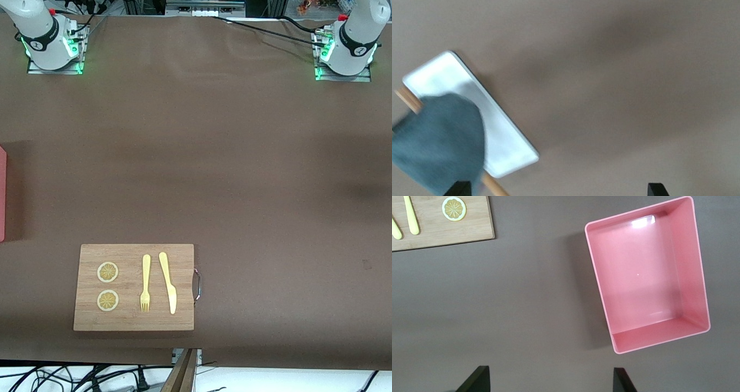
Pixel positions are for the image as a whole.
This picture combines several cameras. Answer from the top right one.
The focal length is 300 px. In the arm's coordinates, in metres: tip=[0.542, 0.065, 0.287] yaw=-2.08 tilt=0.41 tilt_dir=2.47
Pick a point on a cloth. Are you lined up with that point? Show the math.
Cloth: at (439, 140)
Where the gripper would land: (585, 20)
Offset right in the picture: about -0.186 m
Offset up in the picture: about -0.122 m
Picture right, in the arm's axes = (cos(yaw), sin(yaw)) = (cos(-2.08), sin(-2.08)) = (-0.487, -0.873)
Picture up, in the arm's axes = (-sin(yaw), cos(yaw)) = (0.873, -0.487)
Move = offset right * picture right + offset up * picture up = -0.186 * (-0.487, -0.873) + (-0.122) * (0.873, -0.487) = (-0.016, 0.222) m
Goal = tip + move = (0.542, 0.065) + (-0.016, 0.222) = (0.526, 0.287) m
Distance to move = sqrt((-0.016)^2 + 0.222^2) = 0.223 m
Lined up (within 0.02 m)? 0.223 >= 0.02, so no
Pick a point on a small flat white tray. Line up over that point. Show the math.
Small flat white tray: at (501, 132)
Where the gripper would land: (585, 20)
Offset right in the picture: about -0.149 m
Offset up in the picture: about -0.201 m
Picture right, in the arm's axes = (cos(yaw), sin(yaw)) = (cos(-2.08), sin(-2.08)) = (-0.487, -0.873)
Picture up, in the arm's axes = (-sin(yaw), cos(yaw)) = (0.873, -0.487)
Move = offset right * picture right + offset up * picture up = -0.149 * (-0.487, -0.873) + (-0.201) * (0.873, -0.487) = (-0.103, 0.228) m
Goal = tip + move = (0.542, 0.065) + (-0.103, 0.228) = (0.439, 0.293) m
Distance to move = sqrt((-0.103)^2 + 0.228^2) = 0.250 m
Lined up before the move (within 0.02 m)? 0.250 >= 0.02, so no
